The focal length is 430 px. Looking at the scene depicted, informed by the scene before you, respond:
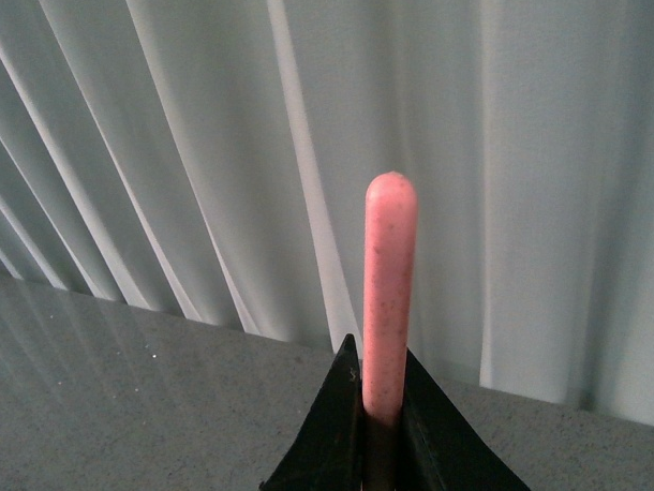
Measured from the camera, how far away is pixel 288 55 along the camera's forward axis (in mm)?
366

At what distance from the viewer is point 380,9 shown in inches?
13.72

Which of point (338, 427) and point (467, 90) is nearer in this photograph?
point (338, 427)

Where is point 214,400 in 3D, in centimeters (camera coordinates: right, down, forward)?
(-14.2, 19.6, 53.5)

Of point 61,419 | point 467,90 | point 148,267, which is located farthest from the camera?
point 148,267

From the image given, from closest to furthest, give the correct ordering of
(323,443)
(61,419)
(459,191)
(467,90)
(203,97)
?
1. (323,443)
2. (467,90)
3. (459,191)
4. (203,97)
5. (61,419)

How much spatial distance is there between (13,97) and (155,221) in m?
0.29

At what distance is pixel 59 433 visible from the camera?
1.764ft

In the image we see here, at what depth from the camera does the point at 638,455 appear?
379mm

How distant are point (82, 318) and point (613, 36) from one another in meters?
0.85

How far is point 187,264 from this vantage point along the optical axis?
63.1 centimetres

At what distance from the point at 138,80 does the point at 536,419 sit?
570 mm

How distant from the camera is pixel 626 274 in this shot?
1.223ft

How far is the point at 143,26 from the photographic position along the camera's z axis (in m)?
0.41

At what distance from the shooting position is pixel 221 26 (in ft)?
1.34

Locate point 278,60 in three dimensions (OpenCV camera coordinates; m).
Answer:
(-0.045, -0.169, 0.391)

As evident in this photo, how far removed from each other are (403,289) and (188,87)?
0.44 m

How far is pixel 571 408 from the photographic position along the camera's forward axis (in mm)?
431

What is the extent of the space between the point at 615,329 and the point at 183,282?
551 millimetres

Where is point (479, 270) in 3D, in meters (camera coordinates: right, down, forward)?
(0.147, 0.024, 0.411)

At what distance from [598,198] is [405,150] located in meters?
0.18

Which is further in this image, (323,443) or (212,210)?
(212,210)

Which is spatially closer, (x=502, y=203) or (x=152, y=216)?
(x=502, y=203)
